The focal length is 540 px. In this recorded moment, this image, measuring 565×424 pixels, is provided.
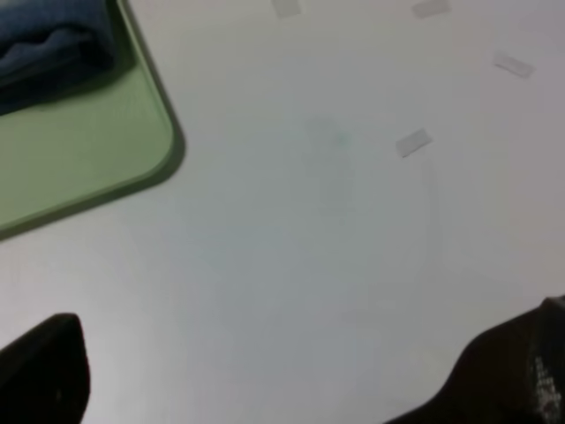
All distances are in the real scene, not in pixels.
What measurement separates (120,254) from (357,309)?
0.161 m

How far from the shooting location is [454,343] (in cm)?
34.0

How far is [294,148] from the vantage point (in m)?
0.392

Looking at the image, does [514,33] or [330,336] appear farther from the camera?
[514,33]

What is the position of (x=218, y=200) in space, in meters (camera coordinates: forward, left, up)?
(0.377, 0.045, 0.006)

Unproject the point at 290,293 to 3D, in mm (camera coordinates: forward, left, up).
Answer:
(352, -6, -55)

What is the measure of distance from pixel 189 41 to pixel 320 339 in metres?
0.251

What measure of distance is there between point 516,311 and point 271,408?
0.167m

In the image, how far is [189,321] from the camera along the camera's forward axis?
0.344 metres

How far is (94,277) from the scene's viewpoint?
13.97 inches

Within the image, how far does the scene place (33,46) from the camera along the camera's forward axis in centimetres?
37.5

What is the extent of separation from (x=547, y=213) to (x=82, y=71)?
0.348m

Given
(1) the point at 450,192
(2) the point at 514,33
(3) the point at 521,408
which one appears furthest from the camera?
(2) the point at 514,33

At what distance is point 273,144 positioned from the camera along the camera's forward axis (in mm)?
393

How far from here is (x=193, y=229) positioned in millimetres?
368

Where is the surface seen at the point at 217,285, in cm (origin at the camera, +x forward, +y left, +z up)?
(35.3, 4.3, -5.0)

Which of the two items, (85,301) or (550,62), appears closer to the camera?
(85,301)

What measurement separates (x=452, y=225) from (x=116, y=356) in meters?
0.236

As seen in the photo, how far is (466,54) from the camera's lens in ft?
1.391

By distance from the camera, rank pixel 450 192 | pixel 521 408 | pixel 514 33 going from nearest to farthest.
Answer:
pixel 521 408, pixel 450 192, pixel 514 33

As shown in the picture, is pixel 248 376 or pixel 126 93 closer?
pixel 248 376

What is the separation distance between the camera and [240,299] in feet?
1.148

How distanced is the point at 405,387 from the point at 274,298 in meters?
0.097
